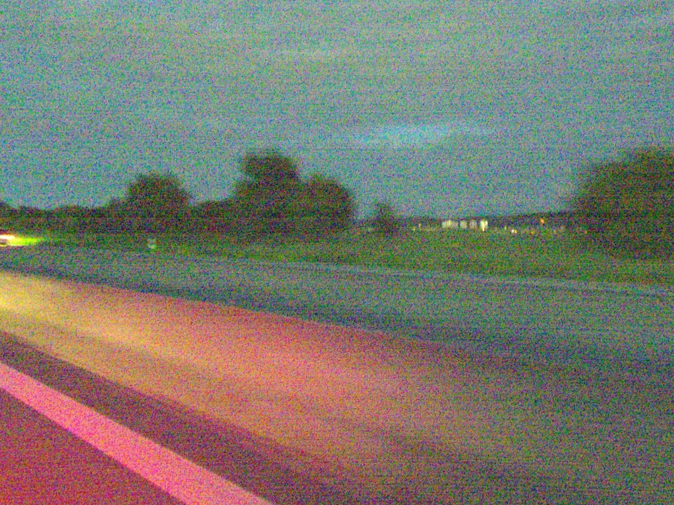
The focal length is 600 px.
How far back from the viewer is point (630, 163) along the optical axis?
25.2 m

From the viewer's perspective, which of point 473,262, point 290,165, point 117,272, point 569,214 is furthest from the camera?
point 290,165

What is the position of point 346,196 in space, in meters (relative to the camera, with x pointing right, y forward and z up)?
(0.69, 41.07, 3.73)

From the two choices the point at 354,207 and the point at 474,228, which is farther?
the point at 354,207

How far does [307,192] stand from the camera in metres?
40.7

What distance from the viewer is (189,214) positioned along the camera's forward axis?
53161 millimetres

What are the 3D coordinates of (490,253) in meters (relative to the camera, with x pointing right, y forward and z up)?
(7.65, 29.33, -0.03)

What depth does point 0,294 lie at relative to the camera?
9063 mm

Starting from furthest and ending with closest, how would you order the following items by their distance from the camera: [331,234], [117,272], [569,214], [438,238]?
[331,234]
[438,238]
[569,214]
[117,272]

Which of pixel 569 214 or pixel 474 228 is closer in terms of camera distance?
pixel 569 214

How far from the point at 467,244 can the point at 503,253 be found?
3082mm

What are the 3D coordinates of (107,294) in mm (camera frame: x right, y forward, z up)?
(-5041, 13857, -889)

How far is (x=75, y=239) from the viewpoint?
71.0m

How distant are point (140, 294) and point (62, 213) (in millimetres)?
69800

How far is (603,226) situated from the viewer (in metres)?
26.4

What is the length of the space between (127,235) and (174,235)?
888 cm

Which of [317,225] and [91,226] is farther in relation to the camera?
[91,226]

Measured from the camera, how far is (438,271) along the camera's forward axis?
27.3 meters

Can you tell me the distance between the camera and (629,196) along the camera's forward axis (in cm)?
2471

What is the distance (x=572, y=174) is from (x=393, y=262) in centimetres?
964

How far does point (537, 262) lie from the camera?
984 inches

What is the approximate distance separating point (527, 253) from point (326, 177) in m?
18.6

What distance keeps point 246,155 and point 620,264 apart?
3153cm
